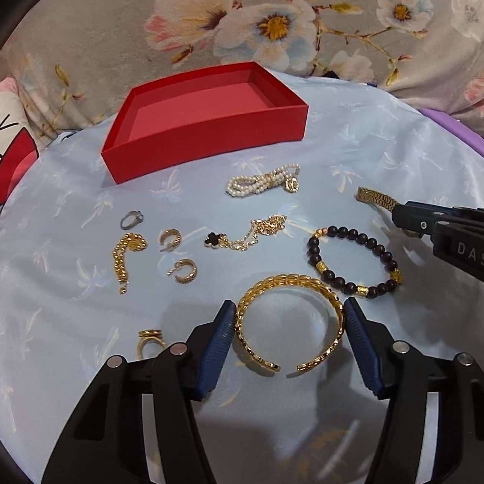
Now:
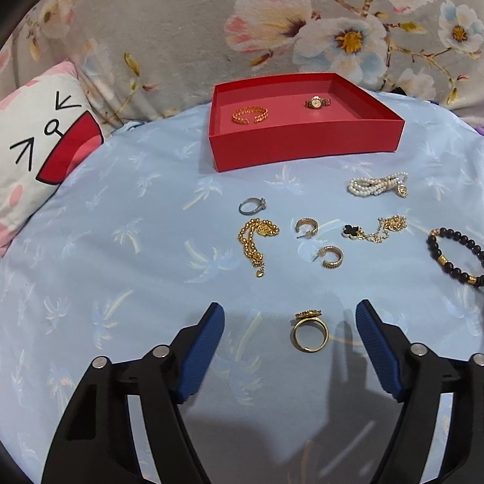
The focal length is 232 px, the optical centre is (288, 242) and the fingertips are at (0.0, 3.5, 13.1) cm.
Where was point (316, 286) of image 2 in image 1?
[167, 303]
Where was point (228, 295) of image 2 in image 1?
[96, 312]
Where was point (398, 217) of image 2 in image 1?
[277, 217]
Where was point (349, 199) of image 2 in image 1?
[225, 202]
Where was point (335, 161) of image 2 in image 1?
[226, 158]
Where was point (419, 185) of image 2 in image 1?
[320, 175]
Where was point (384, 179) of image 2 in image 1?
[269, 174]
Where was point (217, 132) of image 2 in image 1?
[113, 145]
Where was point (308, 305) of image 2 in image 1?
[155, 323]
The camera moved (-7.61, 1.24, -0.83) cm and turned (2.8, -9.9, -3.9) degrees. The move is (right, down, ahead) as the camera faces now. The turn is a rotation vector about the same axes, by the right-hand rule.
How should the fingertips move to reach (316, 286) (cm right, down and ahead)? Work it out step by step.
Match in image 1: (167, 303)
Lens distortion: too large to triangulate
Depth ≈ 14.9 cm
Right of the camera = (x - centre x) * depth / focal length = (316 - 288) * 14.9 / 232 = 1.8 cm
Down from the camera = (y - centre y) * depth / focal length = (286 - 242) * 14.9 / 232 = 2.8 cm
From the fingertips = (right, down, depth) - fingertips = (1.8, 2.8, 14.9) - (0.0, 3.5, 13.1) = (1.8, -0.7, 1.8) cm
Is that point where the fingertips would close? no
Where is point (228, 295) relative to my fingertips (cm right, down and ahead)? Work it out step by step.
Match in image 1: (96, 312)
Lens distortion: too large to triangulate
Depth ≈ 14.5 cm
Right of the camera ≈ -3.9 cm
Down from the camera ≈ 3.5 cm
From the fingertips = (right, down, depth) - fingertips = (-3.9, 3.5, 14.5) - (0.0, 3.5, 13.1) = (-3.9, 0.0, 1.4) cm
Is that point where the fingertips would close? maybe
